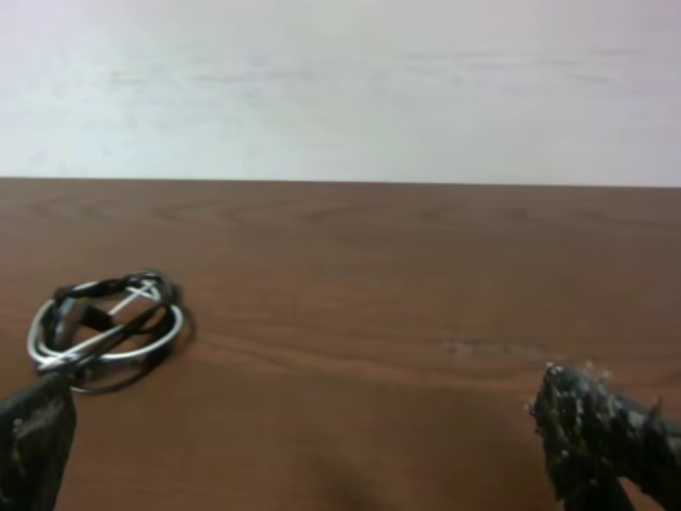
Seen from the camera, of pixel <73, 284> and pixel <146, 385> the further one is pixel <73, 284>.
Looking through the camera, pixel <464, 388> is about 32.1 cm away.
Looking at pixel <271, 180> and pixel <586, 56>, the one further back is pixel <271, 180>.
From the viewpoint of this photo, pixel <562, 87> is 53.7 cm away.
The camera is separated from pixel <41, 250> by 49.9 cm.
